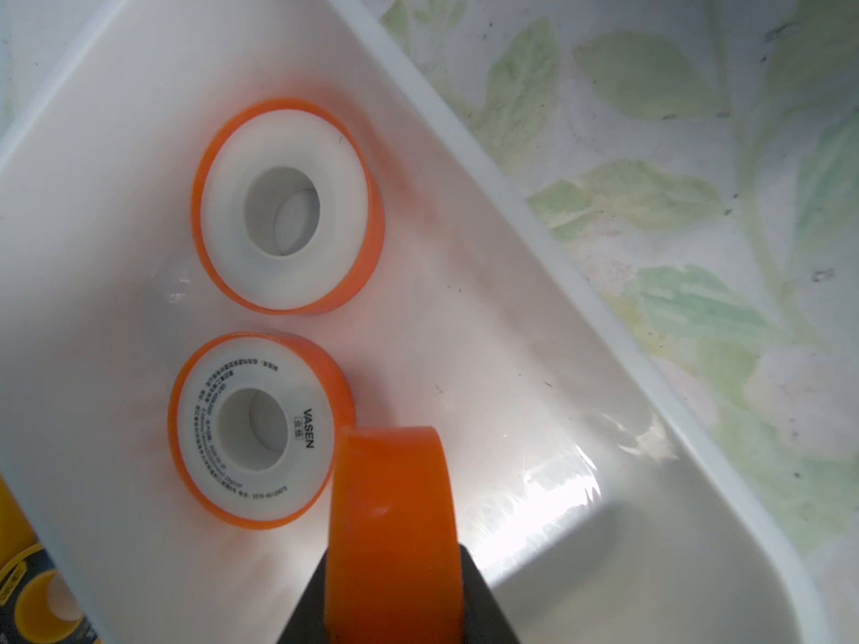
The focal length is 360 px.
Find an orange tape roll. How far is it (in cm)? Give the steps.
Pixel: (392, 555)
Edges: (329, 535), (456, 535)
Apparent size = 456 - 329 = 127 px
True size ≈ 2.4 cm
Distance = focal length * true size / apparent size = 360 * 2.4 / 127 = 6.8 cm
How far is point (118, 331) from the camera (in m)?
0.156
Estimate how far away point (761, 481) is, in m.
0.129
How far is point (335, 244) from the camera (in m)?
0.123
